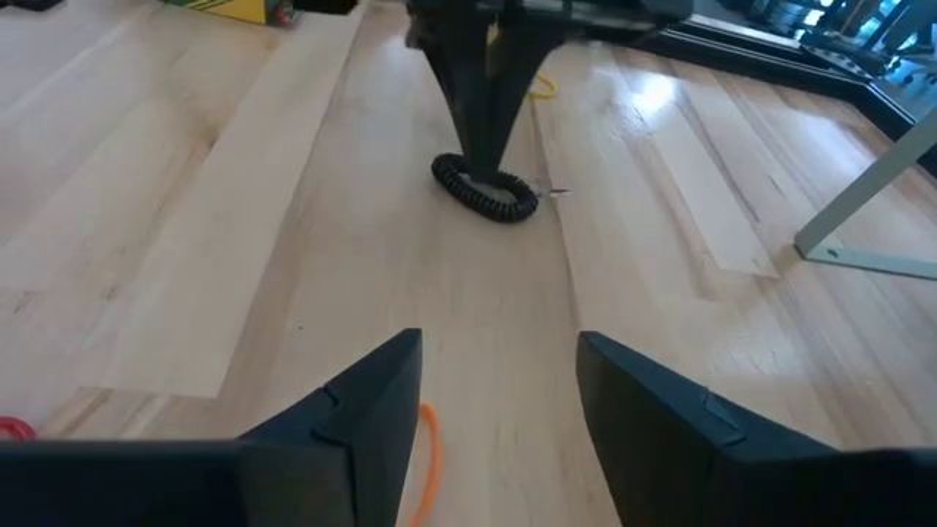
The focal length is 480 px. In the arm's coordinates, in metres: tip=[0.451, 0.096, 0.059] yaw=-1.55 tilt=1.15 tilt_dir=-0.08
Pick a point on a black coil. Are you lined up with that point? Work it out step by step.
Black coil: at (502, 211)
Spot straight below the gripper: (452, 470)
Error right in the picture ≈ 0.023 m
Error up in the picture ≈ 0.133 m
Picture right, in the arm's axes = (cos(yaw), sin(yaw)) = (cos(-1.55), sin(-1.55)) = (0.021, -1.000)
Picture up, in the arm's axes = (-sin(yaw), cos(yaw)) = (1.000, 0.021)
Move = error right × picture right + error up × picture up = 0.023 × (0.021, -1.000) + 0.133 × (1.000, 0.021) = (0.133, -0.020) m
Target = tip + move = (0.451, 0.096) + (0.133, -0.020) = (0.584, 0.076) m
Length of the move = √(0.133² + (-0.020)²) = 0.134 m
Lined up (within 0.02 m)? 0.134 ≥ 0.02, so no
